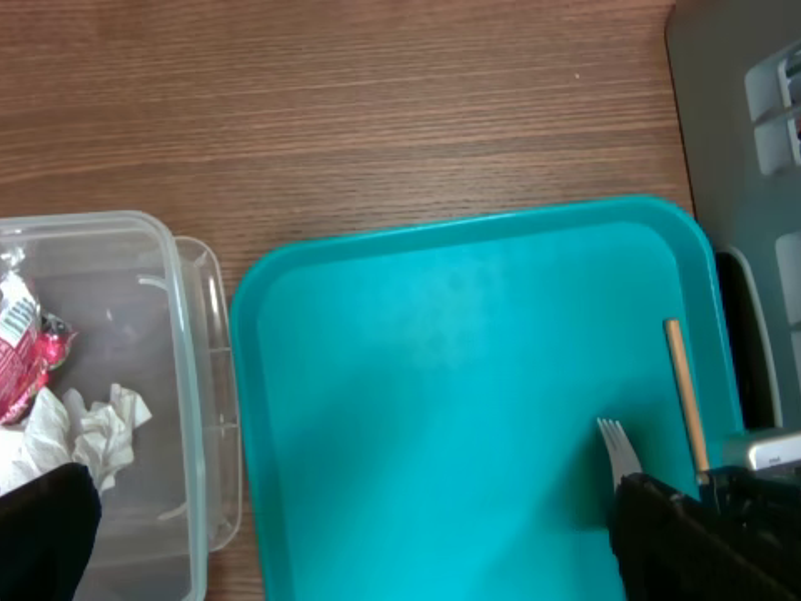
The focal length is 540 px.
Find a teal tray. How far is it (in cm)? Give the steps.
Pixel: (446, 341)
Opposite edges: (245, 450), (731, 383)
Span in pixels = √((731 - 245)² + (450 - 383)²) = 491 px
Real span ≈ 30.3 cm
Depth = focal length × real span / span in pixels = 540 × 30.3 / 491 = 33.3 cm
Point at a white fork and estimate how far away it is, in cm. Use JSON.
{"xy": [619, 449], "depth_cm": 33.4}
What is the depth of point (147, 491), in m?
0.326
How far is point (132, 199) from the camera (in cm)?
34.3
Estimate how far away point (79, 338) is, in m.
0.331
